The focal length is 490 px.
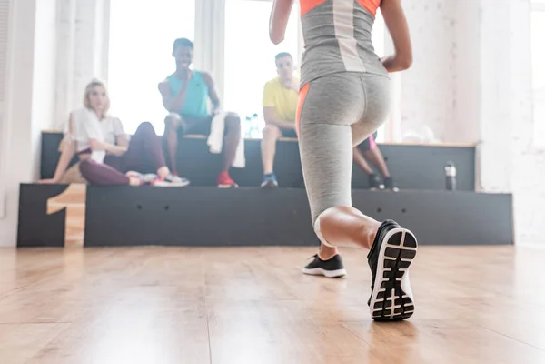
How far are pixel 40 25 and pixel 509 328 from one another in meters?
3.30

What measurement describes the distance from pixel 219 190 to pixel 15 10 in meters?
1.68

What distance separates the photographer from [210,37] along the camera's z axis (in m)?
4.73

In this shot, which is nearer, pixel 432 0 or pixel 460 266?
pixel 460 266

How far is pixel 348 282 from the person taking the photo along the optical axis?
153 cm

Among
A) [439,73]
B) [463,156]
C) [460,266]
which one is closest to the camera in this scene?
[460,266]

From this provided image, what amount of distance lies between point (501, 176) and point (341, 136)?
10.6ft

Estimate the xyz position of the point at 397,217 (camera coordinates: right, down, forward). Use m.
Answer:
(0.83, 0.24, 3.27)

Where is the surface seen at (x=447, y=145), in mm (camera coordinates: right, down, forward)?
(1381, -291, 3873)

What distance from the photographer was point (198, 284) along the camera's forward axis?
1.44m

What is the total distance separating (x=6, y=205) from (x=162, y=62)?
87.7 inches

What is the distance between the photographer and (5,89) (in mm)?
3043

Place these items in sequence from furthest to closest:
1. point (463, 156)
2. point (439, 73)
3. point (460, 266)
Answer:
point (439, 73)
point (463, 156)
point (460, 266)

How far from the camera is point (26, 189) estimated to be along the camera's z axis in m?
2.88

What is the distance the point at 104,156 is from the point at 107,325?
2.40 m

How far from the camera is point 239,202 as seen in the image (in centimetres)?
309

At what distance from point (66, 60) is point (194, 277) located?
133 inches

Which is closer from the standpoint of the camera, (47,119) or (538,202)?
(47,119)

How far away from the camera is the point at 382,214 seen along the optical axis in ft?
10.7

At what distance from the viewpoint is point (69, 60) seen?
429 cm

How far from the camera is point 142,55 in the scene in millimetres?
4695

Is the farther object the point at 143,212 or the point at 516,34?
the point at 516,34

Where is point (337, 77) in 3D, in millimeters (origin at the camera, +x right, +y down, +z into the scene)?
(147, -235, 1106)
